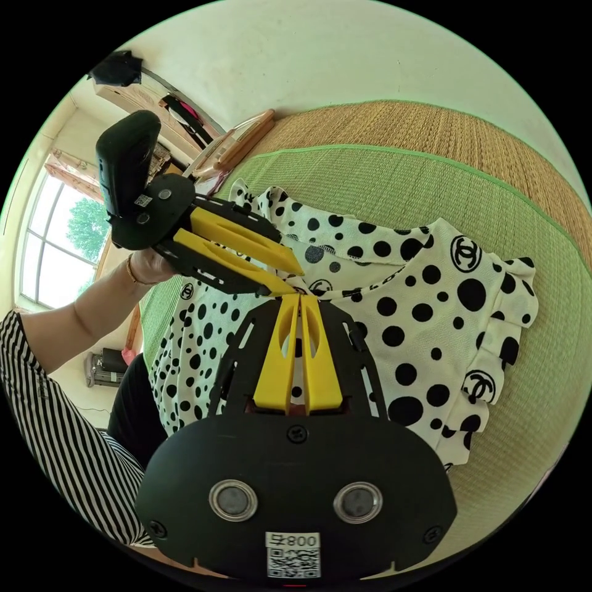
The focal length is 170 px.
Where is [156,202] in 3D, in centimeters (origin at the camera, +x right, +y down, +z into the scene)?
(-11.9, -8.4, 10.3)

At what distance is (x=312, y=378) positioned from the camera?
67 millimetres

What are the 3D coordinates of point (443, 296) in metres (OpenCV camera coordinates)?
(0.120, -0.003, 0.111)

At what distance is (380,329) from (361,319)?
0.062 ft

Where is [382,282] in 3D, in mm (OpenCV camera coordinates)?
(77, -17, 143)

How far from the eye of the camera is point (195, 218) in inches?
4.59

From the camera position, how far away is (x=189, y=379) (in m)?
0.238

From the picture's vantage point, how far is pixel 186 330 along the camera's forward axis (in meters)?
0.278

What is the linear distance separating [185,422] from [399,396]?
302mm

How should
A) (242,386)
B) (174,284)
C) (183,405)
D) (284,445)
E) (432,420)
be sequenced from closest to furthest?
(284,445)
(242,386)
(432,420)
(183,405)
(174,284)

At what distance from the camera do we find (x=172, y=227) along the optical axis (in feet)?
0.347

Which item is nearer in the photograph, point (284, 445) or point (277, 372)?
point (284, 445)

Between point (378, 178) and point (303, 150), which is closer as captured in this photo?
point (378, 178)

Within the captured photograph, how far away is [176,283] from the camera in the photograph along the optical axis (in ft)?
1.239

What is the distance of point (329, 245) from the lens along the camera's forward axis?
0.186 m

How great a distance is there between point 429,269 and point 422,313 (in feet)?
0.130

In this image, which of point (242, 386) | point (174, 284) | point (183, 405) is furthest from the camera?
point (174, 284)

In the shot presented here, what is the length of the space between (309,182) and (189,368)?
1.187 feet

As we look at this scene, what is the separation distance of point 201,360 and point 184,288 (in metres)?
0.159

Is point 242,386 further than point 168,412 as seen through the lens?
No

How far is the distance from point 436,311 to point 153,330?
58.1cm

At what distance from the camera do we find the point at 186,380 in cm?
23.7

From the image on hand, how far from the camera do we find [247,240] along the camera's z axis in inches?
5.11
